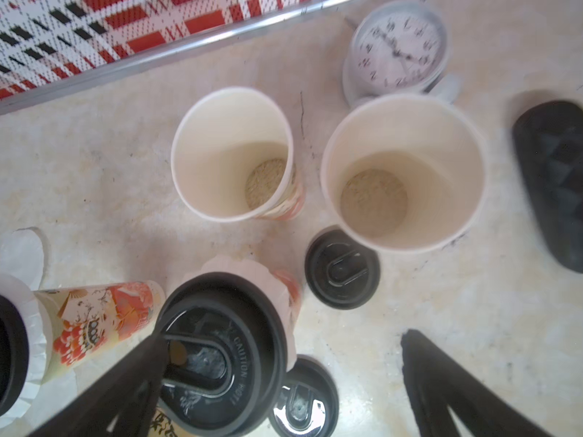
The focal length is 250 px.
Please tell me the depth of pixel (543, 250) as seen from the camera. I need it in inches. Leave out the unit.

10.8

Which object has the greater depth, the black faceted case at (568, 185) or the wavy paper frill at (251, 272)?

black faceted case

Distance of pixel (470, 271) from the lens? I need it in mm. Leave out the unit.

285

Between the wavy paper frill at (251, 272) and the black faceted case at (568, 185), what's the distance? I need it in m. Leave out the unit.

0.309

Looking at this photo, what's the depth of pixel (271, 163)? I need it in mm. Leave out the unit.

283

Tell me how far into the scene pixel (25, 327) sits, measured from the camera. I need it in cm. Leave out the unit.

18.0

